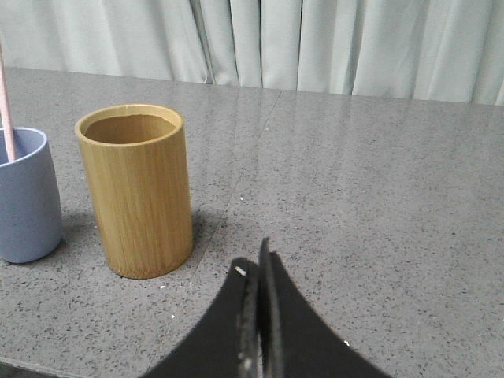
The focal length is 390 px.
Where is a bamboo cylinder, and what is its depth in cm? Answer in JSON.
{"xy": [131, 145], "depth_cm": 27.5}
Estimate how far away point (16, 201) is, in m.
0.315
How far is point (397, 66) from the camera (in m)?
0.721
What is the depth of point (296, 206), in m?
0.432
